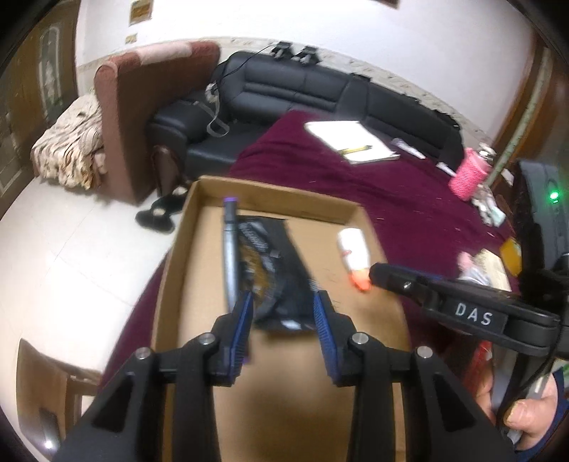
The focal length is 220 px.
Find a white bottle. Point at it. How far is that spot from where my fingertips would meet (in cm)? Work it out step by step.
Where the fingertips would meet: at (283, 296), depth ≈ 13.1 cm
White bottle: at (353, 250), depth ≈ 23.3 cm
Ahead = object depth − fingertip depth = 23.3 − 13.1 = 10.2 cm
Right of the fingertips ≈ 7.7 cm
Down from the fingertips ≈ -2.2 cm
Total distance = √(ahead² + right² + down²) = √(10.2² + 7.7² + (-2.2)²) = 13.0 cm
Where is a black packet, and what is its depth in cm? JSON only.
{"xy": [274, 269], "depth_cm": 16.8}
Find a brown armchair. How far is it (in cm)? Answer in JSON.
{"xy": [142, 106], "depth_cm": 78.4}
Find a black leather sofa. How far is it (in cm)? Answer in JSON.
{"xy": [320, 92], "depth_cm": 111.8}
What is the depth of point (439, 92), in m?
1.042
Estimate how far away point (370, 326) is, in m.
0.204
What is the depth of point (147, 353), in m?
0.063
